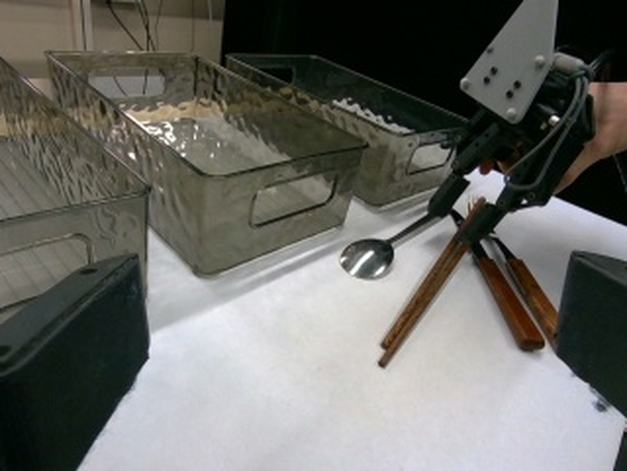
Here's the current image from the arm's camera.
Question: What's the depth to the spot at (100, 40)?
[A] 63.8 centimetres
[B] 127.1 centimetres
Answer: B

Question: Taking depth into account, what's the distance between the spot at (551, 57) and the spot at (100, 40)?
[A] 250.6 centimetres
[B] 462.5 centimetres
[C] 135.8 centimetres
[D] 73.6 centimetres
Answer: C

Question: Determine whether the spot at (163, 191) or the spot at (363, 244) is closer to the camera.
[A] the spot at (163, 191)
[B] the spot at (363, 244)
Answer: A

